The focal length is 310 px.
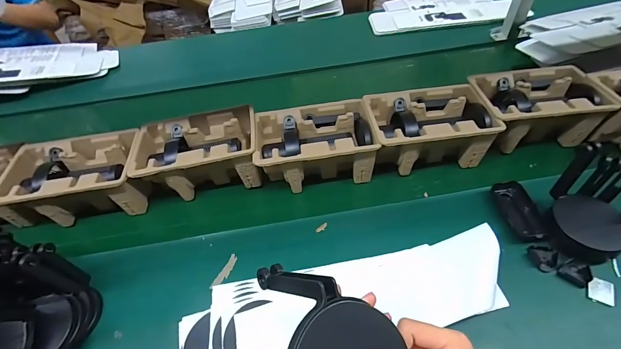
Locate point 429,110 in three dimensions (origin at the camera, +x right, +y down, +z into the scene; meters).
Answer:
(0.242, -0.130, 0.634)

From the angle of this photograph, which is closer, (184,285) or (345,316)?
(345,316)

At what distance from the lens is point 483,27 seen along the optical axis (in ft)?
3.260

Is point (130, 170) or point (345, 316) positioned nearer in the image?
point (345, 316)

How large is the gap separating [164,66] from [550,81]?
1123mm

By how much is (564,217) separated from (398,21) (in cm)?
81.8

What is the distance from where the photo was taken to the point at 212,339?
0.438m

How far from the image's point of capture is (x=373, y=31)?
105.2 cm

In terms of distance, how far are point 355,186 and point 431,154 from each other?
0.535 feet

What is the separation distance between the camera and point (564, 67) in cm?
65.2

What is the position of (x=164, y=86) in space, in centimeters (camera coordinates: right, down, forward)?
(-52.7, -31.9, 113.8)

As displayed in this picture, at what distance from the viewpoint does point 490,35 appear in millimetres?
952

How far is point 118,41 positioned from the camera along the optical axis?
1681mm

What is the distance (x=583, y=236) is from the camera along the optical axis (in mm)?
468

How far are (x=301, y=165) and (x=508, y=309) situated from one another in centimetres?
37.7

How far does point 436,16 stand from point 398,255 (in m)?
0.924

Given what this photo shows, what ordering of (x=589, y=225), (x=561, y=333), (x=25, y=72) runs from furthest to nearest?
(x=25, y=72) → (x=589, y=225) → (x=561, y=333)

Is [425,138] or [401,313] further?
[425,138]

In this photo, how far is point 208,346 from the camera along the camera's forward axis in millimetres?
435

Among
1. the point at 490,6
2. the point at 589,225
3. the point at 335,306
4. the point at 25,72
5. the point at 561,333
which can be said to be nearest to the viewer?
the point at 335,306

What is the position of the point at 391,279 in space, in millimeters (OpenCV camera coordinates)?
(119, 155, 462)

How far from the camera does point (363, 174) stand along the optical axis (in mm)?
601

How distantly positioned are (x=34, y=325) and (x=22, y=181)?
29.1 centimetres
